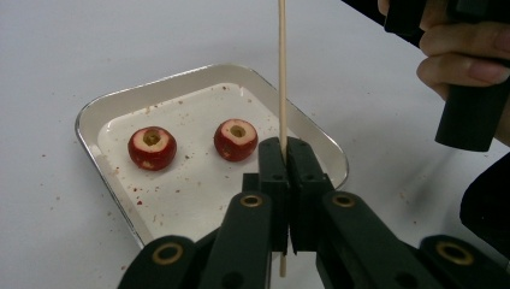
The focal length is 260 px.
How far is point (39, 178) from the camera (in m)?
0.155
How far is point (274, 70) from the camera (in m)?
0.286
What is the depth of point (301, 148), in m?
0.087
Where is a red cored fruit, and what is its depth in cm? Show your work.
Position in the image: (153, 143)
Edge pixels: (136, 132), (168, 164)
Apparent size = √((168 - 136)² + (164 - 132)²) = 45 px
True size ≈ 2.9 cm
Depth = focal length · true size / apparent size = 260 · 2.9 / 45 = 16.8 cm
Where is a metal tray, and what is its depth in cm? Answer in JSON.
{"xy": [172, 201], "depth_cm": 16.1}
